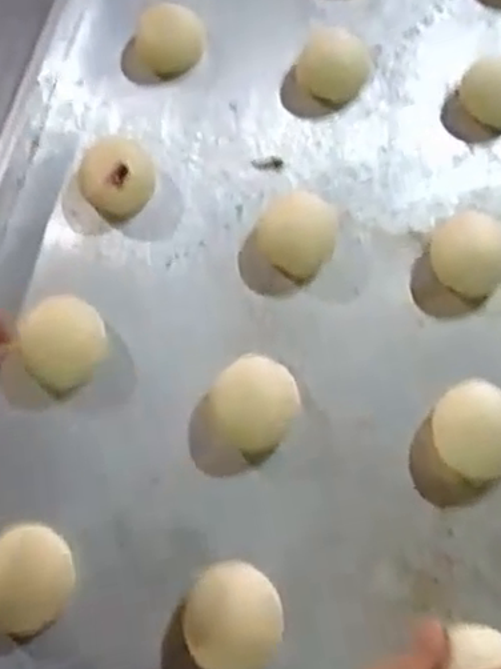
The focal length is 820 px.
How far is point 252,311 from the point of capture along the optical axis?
0.581 m

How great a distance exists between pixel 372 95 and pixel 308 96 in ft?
0.167

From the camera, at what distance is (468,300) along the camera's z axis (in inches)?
23.07

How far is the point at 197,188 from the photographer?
0.607 meters

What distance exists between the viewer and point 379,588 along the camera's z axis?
1.747ft

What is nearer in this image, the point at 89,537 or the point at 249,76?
the point at 89,537

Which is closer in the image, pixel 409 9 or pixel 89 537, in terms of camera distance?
pixel 89 537

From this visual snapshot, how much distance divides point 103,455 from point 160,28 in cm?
33.4

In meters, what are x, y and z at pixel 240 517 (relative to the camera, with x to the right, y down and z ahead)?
(-0.007, 0.115, 0.546)

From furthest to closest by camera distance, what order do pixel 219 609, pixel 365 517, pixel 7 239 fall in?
1. pixel 7 239
2. pixel 365 517
3. pixel 219 609

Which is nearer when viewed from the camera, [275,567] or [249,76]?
[275,567]

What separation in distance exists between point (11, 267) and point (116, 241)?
85mm

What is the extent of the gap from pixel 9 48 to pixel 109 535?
16.87 inches

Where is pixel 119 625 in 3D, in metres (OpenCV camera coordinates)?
(-0.081, 0.175, 0.525)

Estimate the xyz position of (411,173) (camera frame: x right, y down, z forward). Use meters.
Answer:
(0.121, -0.123, 0.612)

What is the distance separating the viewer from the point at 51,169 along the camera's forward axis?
0.626 metres

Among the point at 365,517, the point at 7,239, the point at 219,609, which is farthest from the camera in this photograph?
the point at 7,239

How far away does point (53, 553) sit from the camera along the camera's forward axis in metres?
0.506

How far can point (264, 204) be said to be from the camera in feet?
1.998

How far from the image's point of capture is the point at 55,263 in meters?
0.584

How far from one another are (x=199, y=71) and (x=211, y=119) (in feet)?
0.157

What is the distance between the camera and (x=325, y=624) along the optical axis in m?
0.528

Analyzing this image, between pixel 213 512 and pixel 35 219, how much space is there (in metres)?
0.257
